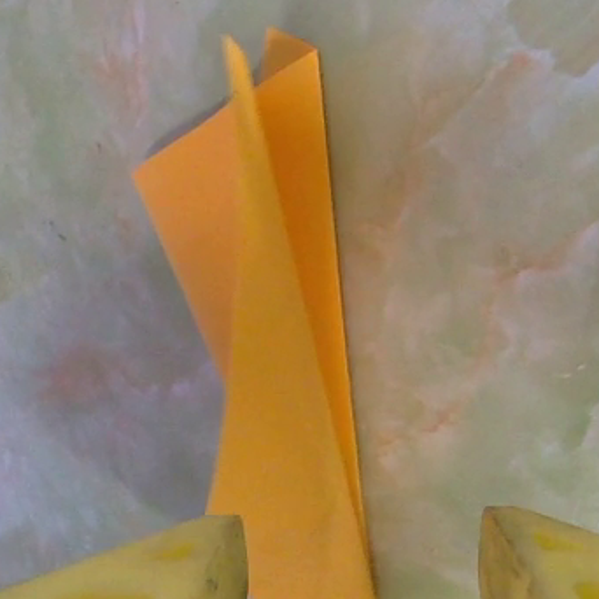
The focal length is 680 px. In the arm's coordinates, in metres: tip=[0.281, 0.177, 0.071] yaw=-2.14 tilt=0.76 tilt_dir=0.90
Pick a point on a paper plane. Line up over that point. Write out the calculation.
Paper plane: at (277, 384)
Going straight down, the gripper lands at: (566, 383)
Offset right in the picture: about -0.071 m
Offset up in the picture: about -0.022 m
Picture right, in the arm's axes = (cos(yaw), sin(yaw)) = (cos(-2.14), sin(-2.14)) = (-0.539, -0.842)
Picture up, in the arm's axes = (-sin(yaw), cos(yaw)) = (0.842, -0.539)
Move = offset right * picture right + offset up * picture up = -0.071 * (-0.539, -0.842) + (-0.022) * (0.842, -0.539) = (0.020, 0.072) m
New position = tip + move = (0.281, 0.177) + (0.020, 0.072) = (0.301, 0.249) m
Distance to move = sqrt(0.020^2 + 0.072^2) = 0.075 m
Lined up before the move (within 0.02 m)? 0.075 >= 0.02, so no
